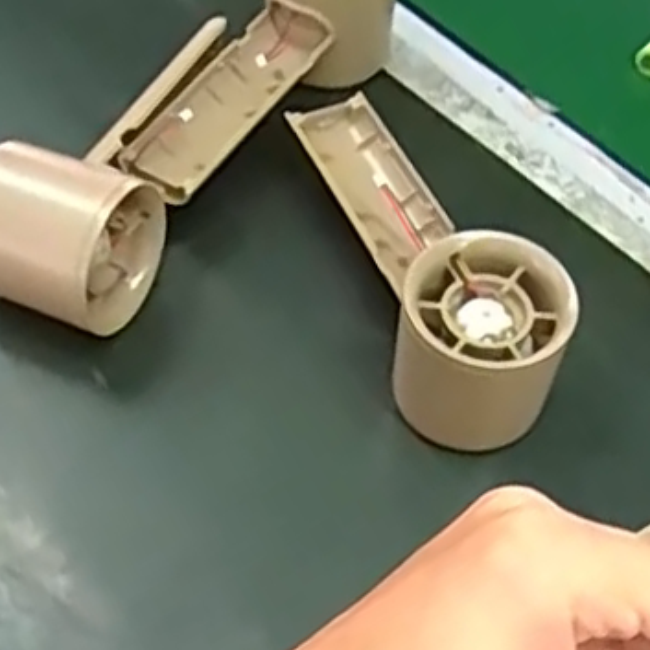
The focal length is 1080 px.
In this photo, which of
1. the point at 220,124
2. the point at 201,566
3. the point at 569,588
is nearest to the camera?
the point at 569,588

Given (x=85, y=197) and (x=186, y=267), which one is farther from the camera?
(x=186, y=267)

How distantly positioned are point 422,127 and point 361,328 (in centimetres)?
12.2

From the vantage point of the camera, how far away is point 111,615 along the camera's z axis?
0.343 meters

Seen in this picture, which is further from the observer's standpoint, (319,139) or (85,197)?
(319,139)

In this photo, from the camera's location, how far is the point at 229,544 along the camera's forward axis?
0.361 m

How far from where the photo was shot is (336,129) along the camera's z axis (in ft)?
1.461

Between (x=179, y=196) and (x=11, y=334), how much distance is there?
8.2 cm

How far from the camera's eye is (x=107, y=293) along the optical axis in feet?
1.336

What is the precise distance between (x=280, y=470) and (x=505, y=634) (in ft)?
0.624

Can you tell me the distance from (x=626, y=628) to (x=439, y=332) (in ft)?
0.565

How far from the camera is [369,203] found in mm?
419

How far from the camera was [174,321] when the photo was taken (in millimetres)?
420

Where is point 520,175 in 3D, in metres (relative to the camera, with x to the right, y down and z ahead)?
(0.084, -0.064, 0.472)

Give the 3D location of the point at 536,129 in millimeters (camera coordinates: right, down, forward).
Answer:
(94, -86, 486)

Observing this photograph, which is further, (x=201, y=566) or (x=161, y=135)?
(x=161, y=135)

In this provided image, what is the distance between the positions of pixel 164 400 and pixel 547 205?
0.599ft

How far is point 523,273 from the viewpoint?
370mm

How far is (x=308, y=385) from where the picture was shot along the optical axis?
1.328 ft

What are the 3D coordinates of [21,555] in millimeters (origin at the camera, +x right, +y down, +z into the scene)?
(-100, 76, 353)

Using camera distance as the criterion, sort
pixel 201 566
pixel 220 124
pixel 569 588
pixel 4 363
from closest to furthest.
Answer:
pixel 569 588, pixel 201 566, pixel 4 363, pixel 220 124

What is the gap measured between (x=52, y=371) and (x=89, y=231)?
0.057 meters

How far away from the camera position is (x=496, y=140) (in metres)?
0.482
